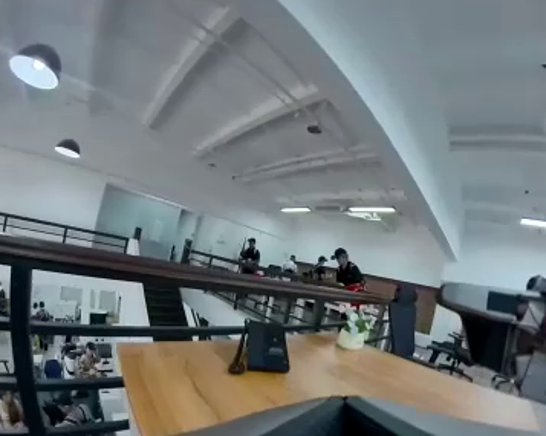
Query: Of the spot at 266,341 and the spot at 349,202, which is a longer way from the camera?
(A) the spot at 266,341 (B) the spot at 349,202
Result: B
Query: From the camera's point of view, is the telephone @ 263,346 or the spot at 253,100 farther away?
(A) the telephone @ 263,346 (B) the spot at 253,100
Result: B
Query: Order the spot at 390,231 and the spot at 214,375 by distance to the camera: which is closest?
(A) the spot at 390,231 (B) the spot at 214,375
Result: B
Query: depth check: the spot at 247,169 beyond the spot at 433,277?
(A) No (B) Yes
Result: B
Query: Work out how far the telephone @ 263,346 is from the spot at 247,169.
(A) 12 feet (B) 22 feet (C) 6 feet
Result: B
